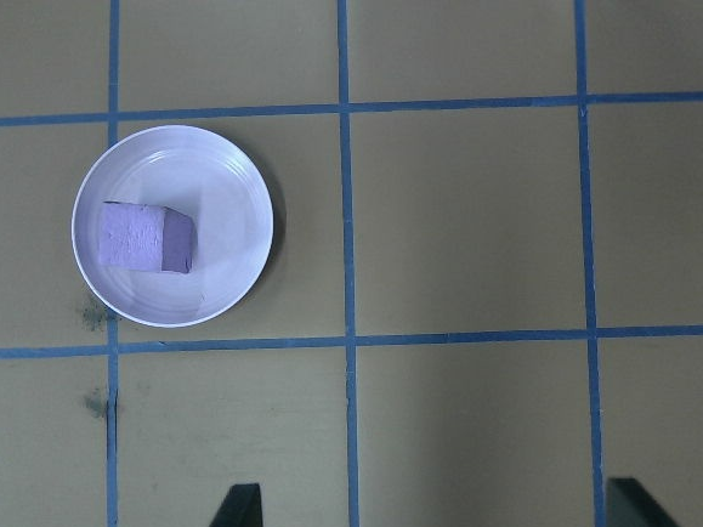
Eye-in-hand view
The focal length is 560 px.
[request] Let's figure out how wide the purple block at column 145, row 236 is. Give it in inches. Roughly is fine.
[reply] 2
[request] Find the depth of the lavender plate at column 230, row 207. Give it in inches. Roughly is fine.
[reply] 22
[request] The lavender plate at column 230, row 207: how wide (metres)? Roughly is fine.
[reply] 0.20
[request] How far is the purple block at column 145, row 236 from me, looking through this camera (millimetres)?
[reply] 506
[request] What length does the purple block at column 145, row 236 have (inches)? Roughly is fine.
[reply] 3
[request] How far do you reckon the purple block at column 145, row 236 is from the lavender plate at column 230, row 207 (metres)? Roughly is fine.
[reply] 0.09
